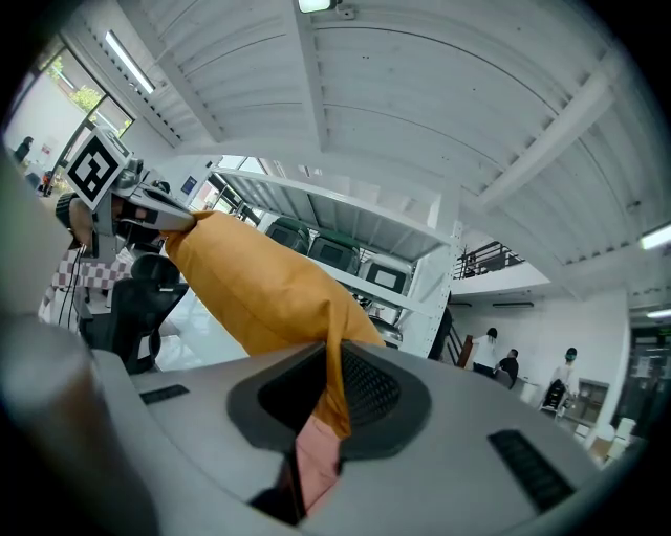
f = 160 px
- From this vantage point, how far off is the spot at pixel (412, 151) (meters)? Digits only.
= 1.317
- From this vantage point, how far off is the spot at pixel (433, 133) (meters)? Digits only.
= 1.030
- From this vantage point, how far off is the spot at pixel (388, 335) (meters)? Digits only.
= 0.863
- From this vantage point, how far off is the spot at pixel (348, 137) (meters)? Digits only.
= 1.466
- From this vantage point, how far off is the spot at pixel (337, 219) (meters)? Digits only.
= 1.201
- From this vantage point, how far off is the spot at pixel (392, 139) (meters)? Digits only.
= 1.292
